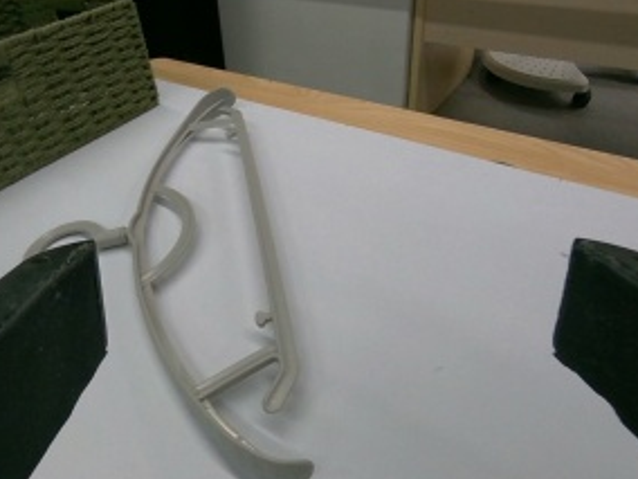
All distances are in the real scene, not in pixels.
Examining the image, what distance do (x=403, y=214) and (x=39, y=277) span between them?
325 mm

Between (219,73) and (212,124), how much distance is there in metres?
0.187

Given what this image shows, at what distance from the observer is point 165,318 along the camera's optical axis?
12.04 inches

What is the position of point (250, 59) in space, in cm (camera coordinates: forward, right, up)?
(174.5, -25.2, 65.5)

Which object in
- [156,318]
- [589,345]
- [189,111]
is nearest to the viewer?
[589,345]

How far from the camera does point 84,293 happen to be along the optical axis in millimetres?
82

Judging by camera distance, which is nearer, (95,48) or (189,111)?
(95,48)

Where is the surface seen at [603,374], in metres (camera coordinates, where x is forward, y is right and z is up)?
(0.088, 0.049, -0.023)

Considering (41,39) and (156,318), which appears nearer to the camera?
(156,318)

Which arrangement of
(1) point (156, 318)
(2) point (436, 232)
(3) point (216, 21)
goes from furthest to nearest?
1. (3) point (216, 21)
2. (2) point (436, 232)
3. (1) point (156, 318)

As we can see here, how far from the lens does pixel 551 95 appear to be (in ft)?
5.853

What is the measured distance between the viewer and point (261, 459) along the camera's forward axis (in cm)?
23.0

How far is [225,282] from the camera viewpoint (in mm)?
328

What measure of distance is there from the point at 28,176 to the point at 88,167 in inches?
2.28

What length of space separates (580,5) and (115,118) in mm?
1173

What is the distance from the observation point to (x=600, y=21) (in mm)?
1196

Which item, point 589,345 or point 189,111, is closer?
point 589,345

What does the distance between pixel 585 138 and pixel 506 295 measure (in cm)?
147.3

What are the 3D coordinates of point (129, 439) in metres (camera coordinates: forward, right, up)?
(0.245, -0.098, -0.103)

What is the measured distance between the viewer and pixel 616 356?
0.085 m

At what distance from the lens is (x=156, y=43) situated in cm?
142.4

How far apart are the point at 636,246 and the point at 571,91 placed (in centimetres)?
156.1

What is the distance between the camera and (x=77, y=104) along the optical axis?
18.22 inches
